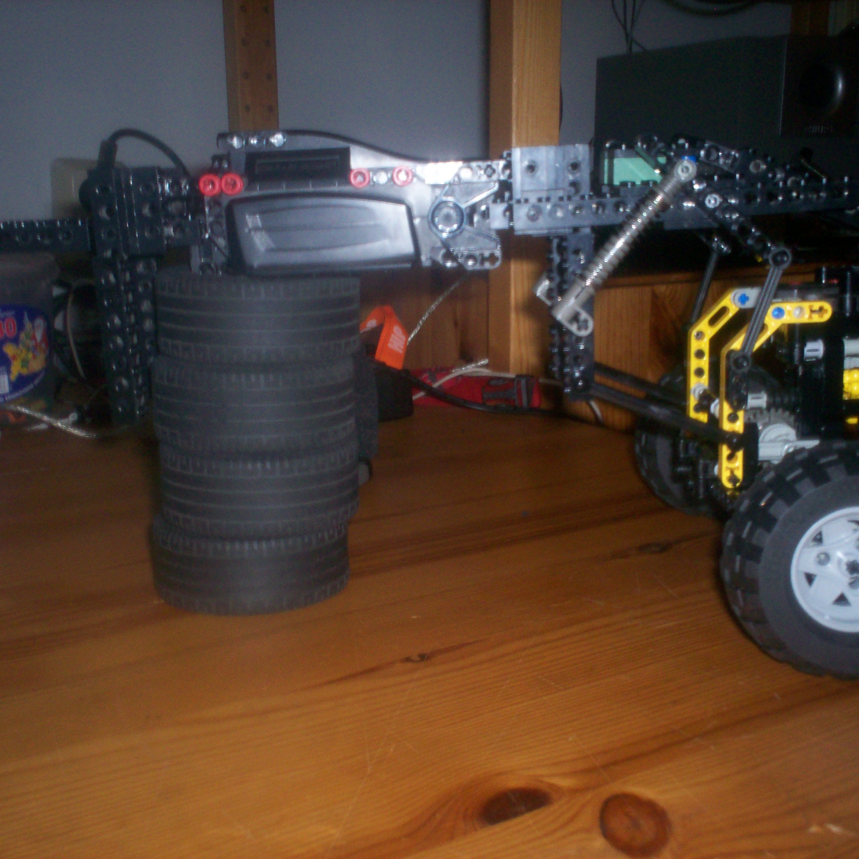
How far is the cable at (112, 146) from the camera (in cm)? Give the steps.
Opposite edges: (97, 161), (189, 171)
Actual size ≈ 3.6 cm
Size in pixels = √((189 - 97)² + (171 - 161)²) = 93 px
Focal length ≈ 1190 px
Distance from the camera = focal length × actual size / size in pixels = 1190 × 3.6 / 93 = 46.1 cm
